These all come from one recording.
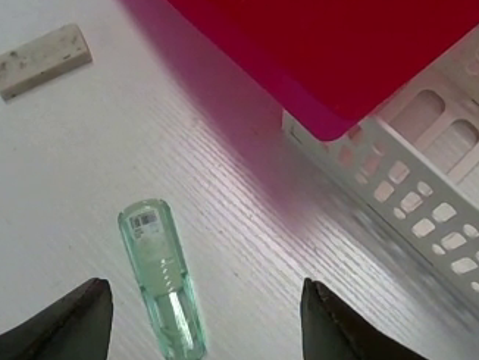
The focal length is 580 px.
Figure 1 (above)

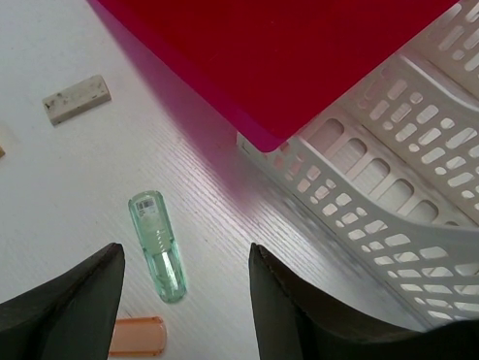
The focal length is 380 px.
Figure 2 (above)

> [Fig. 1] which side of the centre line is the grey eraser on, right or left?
left
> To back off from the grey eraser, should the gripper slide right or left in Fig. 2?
right
